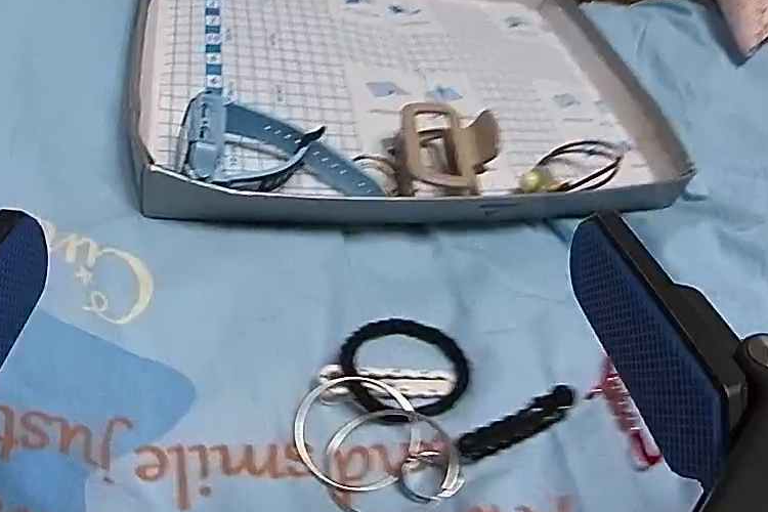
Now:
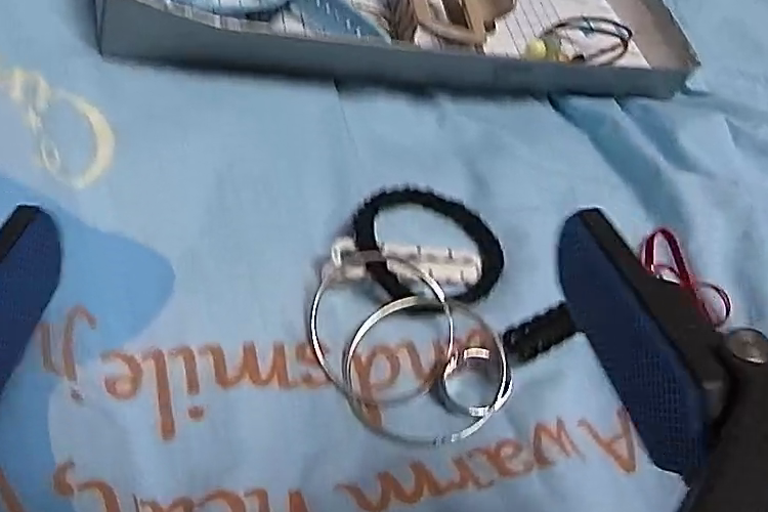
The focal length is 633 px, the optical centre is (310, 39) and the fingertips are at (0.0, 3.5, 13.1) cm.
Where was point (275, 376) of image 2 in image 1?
[268, 468]
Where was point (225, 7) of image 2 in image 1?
[240, 177]
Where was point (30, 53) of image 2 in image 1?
[82, 217]
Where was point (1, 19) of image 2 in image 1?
[57, 189]
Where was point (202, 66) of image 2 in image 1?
[226, 221]
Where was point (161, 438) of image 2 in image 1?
[177, 508]
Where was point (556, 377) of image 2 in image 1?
[502, 473]
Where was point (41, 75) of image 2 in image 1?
[91, 238]
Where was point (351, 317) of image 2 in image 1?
[334, 424]
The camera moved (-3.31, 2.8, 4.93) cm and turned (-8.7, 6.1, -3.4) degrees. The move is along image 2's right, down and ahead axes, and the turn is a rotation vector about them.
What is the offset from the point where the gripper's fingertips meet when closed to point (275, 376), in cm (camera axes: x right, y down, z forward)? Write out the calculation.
In image 1: (268, 468)
Lens distortion: too large to triangulate
Estimated depth ≈ 14.8 cm
Right of the camera ≈ -0.9 cm
Down from the camera ≈ 8.8 cm
Offset = (right, down, depth) - fingertips = (-0.9, 8.8, 14.8) - (0.0, 3.5, 13.1) = (-0.9, 5.3, 1.7) cm
Between the fingers? no
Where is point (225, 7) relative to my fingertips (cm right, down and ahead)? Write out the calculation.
In image 1: (240, 177)
Lens distortion: small
With the camera's turn undone = (240, 177) rotated by (8.7, -6.1, 3.4) degrees = (168, 74)
Disparity in y = 74 - 7 = 67 px
Pixels from centre = 74 - 39 = 35 px
Depth = (focal length · move down - pixels from centre · move ahead) / disparity = (633 · 2.8 - 35 · 4.93) / 67 = (1772.4 - 172.55) / 67 = 1599.85 / 67 = 23.9 cm
Right of the camera = (x - centre x) · depth / focal length = (225 - 310) · 23.9 / 633 = -3.2 cm
Down from the camera = (y - centre y) · depth / focal length = (7 - 39) · 23.9 / 633 = -1.2 cm
Offset = (right, down, depth) - fingertips = (-3.2, -1.2, 23.9) - (0.0, 3.5, 13.1) = (-3.2, -4.7, 10.8) cm
Between the fingers? no
